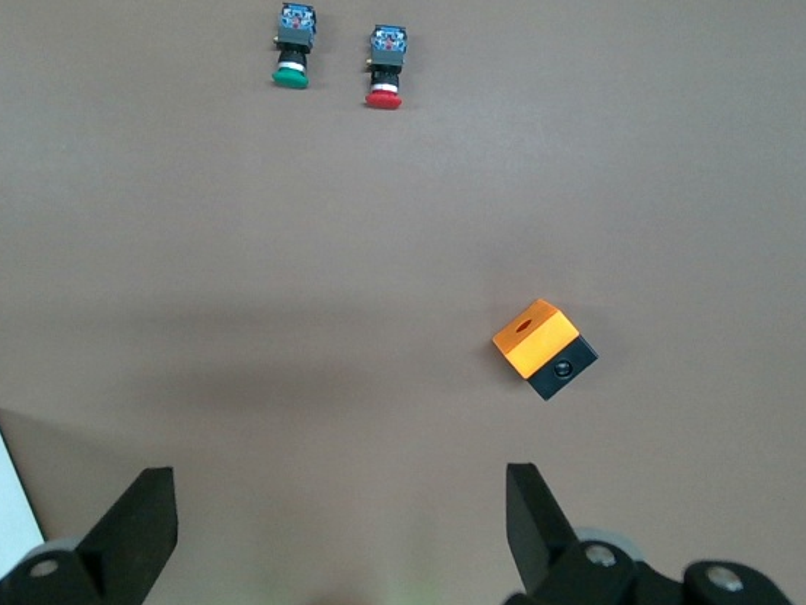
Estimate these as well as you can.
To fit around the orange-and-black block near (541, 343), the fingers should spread 72 millimeters.
